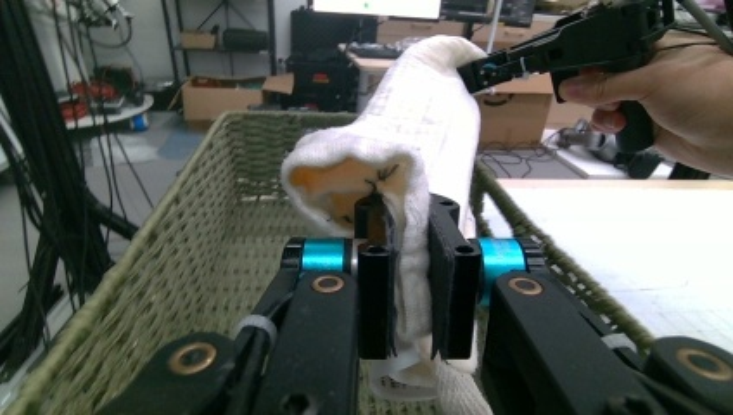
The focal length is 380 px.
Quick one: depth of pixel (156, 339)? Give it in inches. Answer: 9.4 inches
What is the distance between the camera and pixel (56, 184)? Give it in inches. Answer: 41.8 inches
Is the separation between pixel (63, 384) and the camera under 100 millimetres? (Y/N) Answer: N
